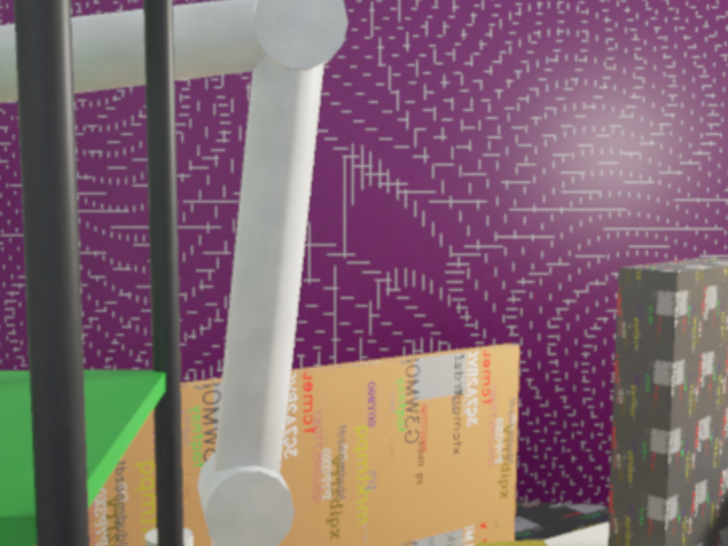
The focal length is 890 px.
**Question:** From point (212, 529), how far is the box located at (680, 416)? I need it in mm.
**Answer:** Just about 420mm.

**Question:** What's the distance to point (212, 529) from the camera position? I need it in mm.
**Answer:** Maybe 653mm.

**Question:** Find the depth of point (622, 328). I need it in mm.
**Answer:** It's about 811mm away.

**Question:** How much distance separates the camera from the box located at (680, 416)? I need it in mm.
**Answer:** It's about 799mm away.

